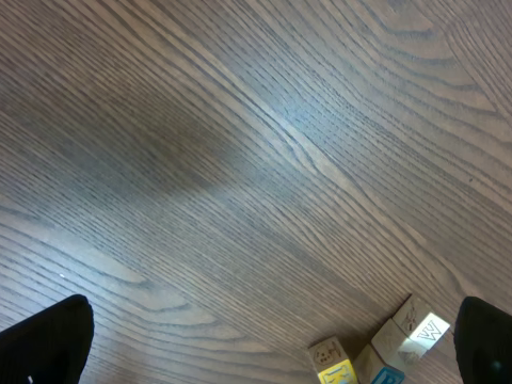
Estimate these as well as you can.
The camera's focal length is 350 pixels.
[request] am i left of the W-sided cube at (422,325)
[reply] Yep
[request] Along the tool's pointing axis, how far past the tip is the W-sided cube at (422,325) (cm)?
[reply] Roughly 14.9 centimeters ahead of the tips.
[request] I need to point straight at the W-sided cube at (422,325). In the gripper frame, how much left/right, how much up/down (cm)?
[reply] It's 13.4 centimeters right and 16.5 centimeters down.
